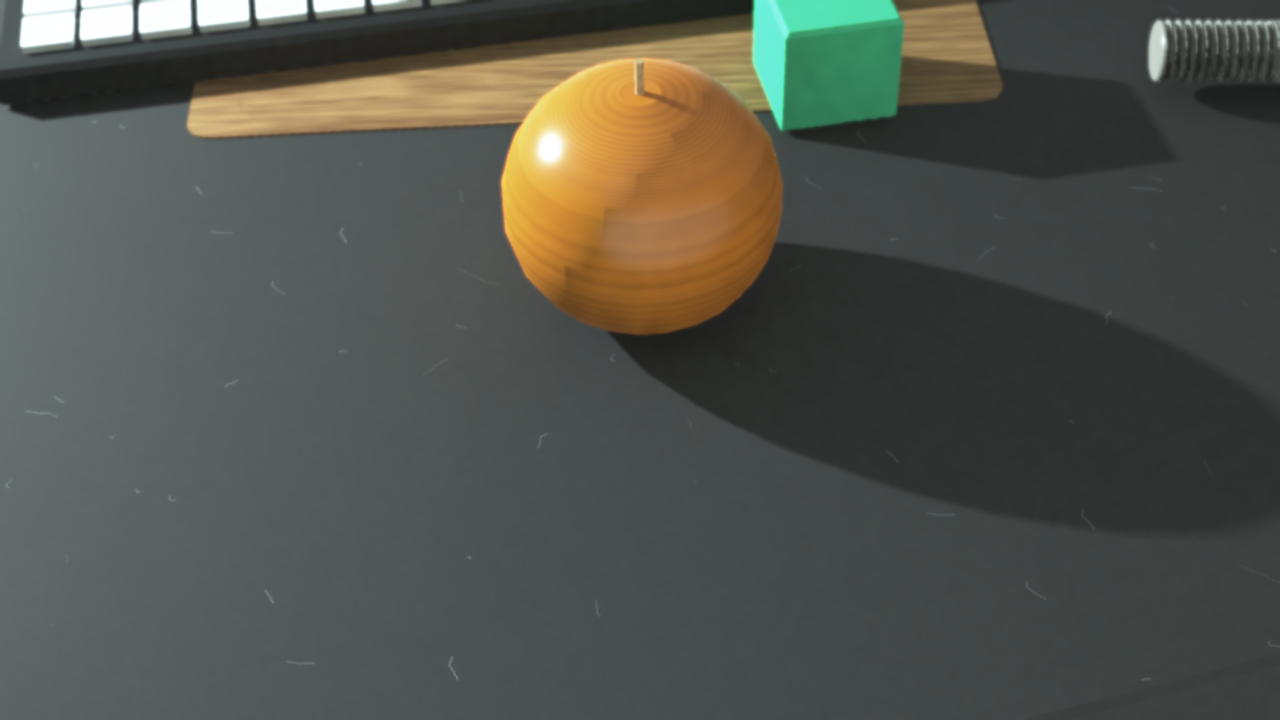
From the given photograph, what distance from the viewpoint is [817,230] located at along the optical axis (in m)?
0.561

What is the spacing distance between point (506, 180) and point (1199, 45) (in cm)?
23.2

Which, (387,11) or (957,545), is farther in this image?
(387,11)

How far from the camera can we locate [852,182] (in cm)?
57.7

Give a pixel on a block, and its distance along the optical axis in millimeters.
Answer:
[828, 59], 576 millimeters

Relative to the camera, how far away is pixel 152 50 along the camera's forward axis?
60.9cm

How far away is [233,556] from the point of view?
47.6 cm

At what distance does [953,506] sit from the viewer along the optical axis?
19.02 inches

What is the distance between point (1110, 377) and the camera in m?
0.515

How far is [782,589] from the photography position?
1.525 feet

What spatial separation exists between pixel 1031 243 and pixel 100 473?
0.273 meters

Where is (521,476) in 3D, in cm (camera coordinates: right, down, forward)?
(-3.1, 3.1, 49.3)

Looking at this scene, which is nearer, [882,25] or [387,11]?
[882,25]

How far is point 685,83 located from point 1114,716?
195 mm

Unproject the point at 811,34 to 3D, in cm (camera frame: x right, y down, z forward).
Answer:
(5.2, -9.9, 56.9)

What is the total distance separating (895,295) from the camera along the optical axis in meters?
0.540

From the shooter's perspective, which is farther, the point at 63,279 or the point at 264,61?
the point at 264,61

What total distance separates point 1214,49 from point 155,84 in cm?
34.0
